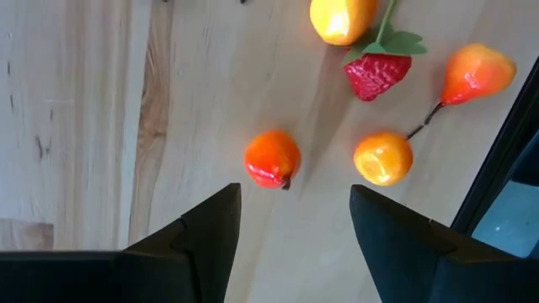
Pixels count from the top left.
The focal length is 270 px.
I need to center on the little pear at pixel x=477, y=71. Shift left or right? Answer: right
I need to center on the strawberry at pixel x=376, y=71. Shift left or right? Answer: right
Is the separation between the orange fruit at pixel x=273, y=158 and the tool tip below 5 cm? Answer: yes
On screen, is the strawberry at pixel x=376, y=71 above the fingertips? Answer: yes
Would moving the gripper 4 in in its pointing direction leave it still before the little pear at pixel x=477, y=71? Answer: no
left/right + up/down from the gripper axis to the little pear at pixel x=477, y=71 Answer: right by 9.8 cm, up by 4.7 cm
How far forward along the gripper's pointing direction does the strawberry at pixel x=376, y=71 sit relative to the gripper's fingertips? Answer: about 4.3 cm
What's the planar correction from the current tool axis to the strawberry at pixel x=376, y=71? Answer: right by 4.2 cm, up by 4.8 cm
